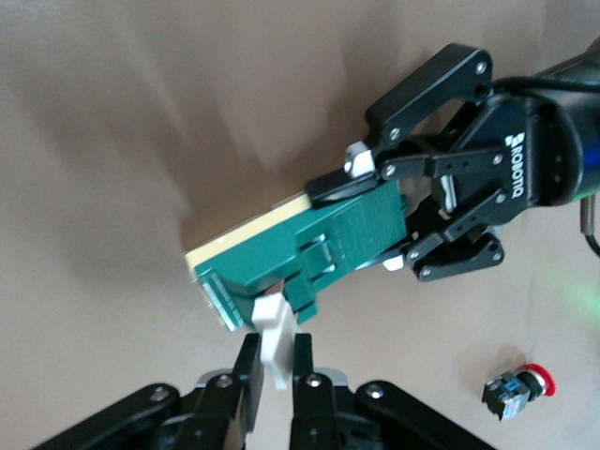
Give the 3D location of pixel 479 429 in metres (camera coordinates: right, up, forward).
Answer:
(0.228, -0.262, 0.462)

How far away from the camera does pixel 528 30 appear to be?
23.1 centimetres

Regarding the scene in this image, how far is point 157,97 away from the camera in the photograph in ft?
0.52

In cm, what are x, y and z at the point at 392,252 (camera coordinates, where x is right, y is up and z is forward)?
(5.4, -1.6, 21.9)

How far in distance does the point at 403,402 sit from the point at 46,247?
0.535 ft

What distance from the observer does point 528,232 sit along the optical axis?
1.068 ft

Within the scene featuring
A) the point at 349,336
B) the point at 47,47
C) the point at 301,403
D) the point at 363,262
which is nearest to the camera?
the point at 301,403

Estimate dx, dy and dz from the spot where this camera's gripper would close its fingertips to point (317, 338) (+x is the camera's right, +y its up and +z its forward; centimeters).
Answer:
(2.2, -2.2, 10.0)

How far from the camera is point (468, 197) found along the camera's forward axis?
202 millimetres

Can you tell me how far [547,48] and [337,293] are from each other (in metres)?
0.22

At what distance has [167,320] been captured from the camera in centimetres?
20.6

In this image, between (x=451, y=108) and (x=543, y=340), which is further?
(x=543, y=340)

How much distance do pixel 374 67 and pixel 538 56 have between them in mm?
133

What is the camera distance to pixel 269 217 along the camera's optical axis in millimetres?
198

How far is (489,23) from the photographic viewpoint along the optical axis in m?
0.22

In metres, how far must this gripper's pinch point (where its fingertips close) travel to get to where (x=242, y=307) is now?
0.03

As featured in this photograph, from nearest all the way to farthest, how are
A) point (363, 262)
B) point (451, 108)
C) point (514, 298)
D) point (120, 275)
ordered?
point (120, 275), point (363, 262), point (451, 108), point (514, 298)

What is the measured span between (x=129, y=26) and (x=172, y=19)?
1.7 cm

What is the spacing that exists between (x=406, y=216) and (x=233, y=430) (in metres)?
0.19

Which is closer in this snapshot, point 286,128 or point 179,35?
point 179,35

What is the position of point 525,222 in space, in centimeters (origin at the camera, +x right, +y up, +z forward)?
(19.7, 0.3, 31.7)

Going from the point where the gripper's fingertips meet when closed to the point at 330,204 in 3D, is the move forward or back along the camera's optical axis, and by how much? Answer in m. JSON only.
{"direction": "forward", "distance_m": 0.028}

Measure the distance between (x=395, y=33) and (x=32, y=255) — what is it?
0.21 metres

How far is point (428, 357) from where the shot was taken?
0.34m

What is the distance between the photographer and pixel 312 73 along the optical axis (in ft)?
0.60

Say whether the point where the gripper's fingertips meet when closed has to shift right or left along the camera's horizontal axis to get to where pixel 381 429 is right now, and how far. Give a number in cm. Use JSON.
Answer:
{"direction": "right", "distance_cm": 3.3}

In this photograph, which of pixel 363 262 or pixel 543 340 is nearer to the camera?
pixel 363 262
